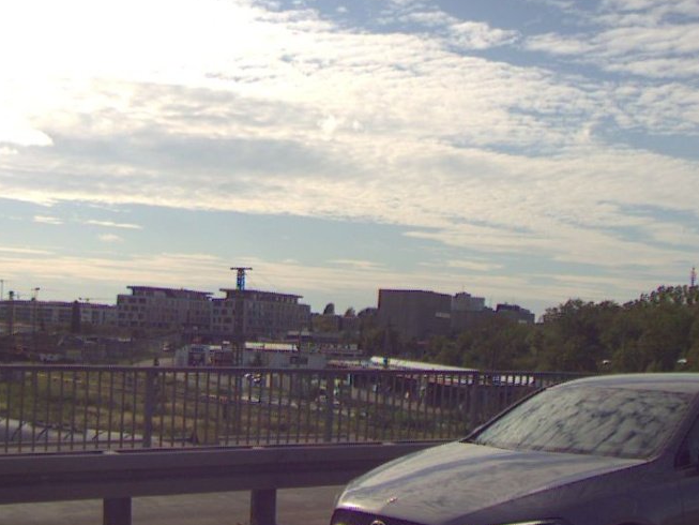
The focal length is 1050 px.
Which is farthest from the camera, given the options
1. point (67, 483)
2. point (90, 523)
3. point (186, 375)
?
point (186, 375)

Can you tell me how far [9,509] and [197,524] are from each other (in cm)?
146

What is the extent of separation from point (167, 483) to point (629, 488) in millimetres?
3265

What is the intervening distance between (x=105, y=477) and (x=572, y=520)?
3.28 meters

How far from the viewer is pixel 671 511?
583cm

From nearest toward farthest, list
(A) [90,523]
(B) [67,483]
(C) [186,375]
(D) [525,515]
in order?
(D) [525,515], (B) [67,483], (A) [90,523], (C) [186,375]

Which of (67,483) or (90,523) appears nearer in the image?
(67,483)

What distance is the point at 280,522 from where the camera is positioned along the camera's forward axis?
815cm

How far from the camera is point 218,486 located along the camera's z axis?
9.17m

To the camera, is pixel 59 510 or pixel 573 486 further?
pixel 59 510

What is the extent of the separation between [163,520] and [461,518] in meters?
3.11

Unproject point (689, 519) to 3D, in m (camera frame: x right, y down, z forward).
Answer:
(1.86, 1.37, 6.04)

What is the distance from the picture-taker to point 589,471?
5617mm

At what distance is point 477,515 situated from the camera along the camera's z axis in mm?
5397

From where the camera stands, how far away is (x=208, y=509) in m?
8.40

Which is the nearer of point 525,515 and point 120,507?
point 525,515

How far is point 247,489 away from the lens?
26.7 ft

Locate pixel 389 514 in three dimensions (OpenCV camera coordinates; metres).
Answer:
(0.20, 1.32, 5.73)

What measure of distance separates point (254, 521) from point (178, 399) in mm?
2968

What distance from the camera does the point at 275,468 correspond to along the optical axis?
7.99m

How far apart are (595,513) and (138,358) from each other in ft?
19.9

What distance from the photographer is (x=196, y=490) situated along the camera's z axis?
907 centimetres

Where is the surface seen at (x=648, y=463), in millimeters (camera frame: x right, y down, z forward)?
(1593, 1054, 5907)
